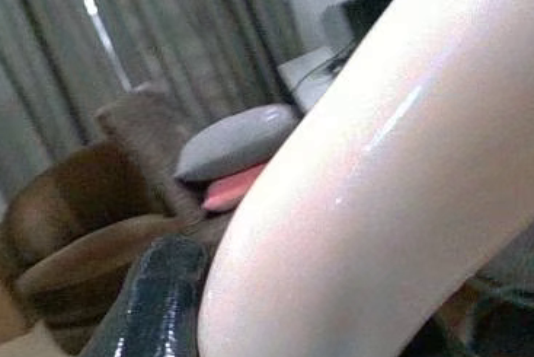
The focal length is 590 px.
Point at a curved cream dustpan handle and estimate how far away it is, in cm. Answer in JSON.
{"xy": [518, 63], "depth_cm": 5.4}
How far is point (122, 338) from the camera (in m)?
0.060
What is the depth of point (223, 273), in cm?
6.8
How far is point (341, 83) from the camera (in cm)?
6.4
